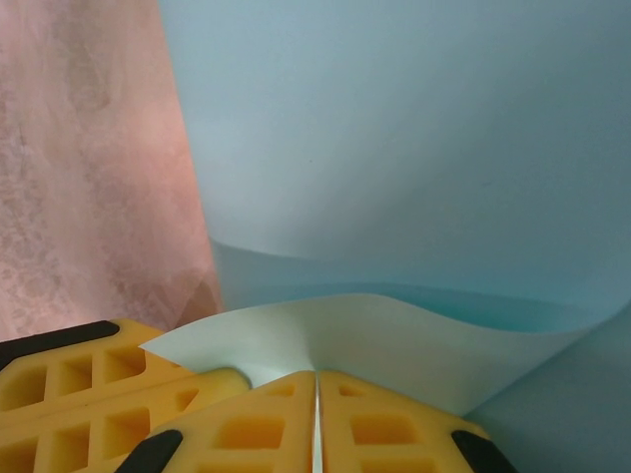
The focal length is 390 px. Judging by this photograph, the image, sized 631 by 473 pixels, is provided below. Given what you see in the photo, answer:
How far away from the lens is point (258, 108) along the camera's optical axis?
0.087m

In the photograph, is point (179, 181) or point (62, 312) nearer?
point (179, 181)

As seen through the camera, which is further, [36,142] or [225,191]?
[36,142]

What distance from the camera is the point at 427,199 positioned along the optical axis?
66 millimetres

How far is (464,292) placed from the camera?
66 millimetres

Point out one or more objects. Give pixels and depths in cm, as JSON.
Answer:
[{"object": "sheet", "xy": [417, 147], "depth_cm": 6.5}]

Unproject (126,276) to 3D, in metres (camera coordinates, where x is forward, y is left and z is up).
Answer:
(0.159, 0.077, -0.016)

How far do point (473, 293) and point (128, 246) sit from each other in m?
0.131

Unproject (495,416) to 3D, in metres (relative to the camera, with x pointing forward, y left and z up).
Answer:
(0.067, -0.031, -0.031)

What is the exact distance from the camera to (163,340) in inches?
3.95

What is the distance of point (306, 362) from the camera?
91 mm

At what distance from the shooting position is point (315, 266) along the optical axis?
87 mm

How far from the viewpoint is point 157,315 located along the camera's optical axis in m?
0.149

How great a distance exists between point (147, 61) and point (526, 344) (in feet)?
0.384

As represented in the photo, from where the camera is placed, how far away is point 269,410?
0.231 feet

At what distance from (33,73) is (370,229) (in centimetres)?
18.1

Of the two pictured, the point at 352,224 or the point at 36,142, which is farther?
the point at 36,142

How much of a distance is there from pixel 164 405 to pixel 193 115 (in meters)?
0.074
